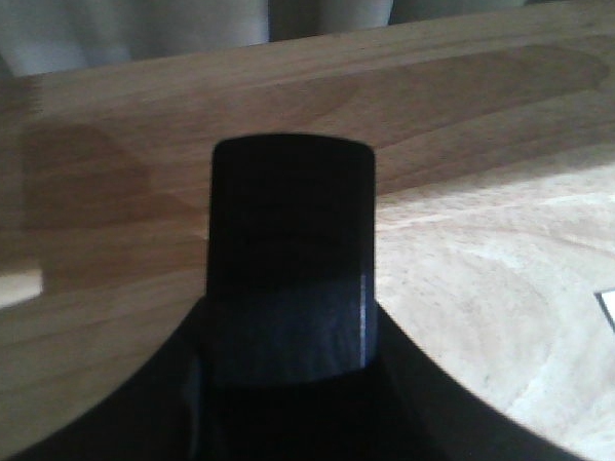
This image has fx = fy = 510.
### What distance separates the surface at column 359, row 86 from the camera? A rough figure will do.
0.23 m

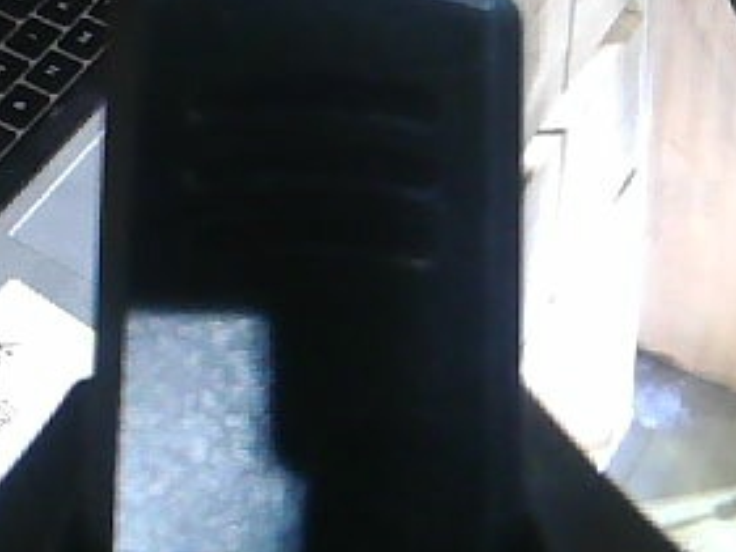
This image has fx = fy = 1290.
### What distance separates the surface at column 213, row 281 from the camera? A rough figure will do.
0.10 m

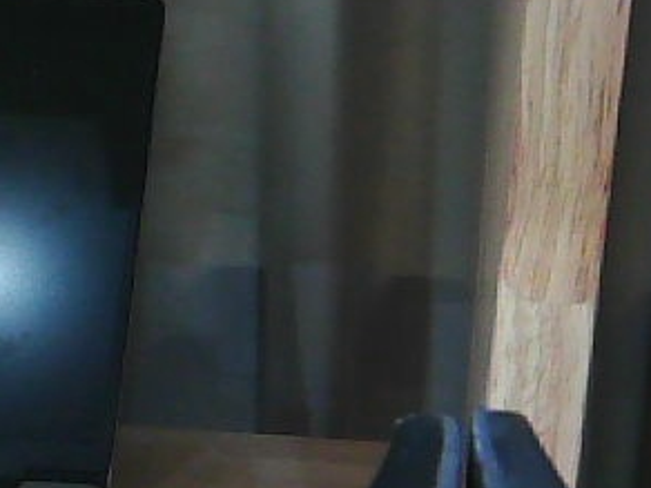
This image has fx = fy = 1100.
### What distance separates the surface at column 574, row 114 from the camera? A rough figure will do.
0.20 m

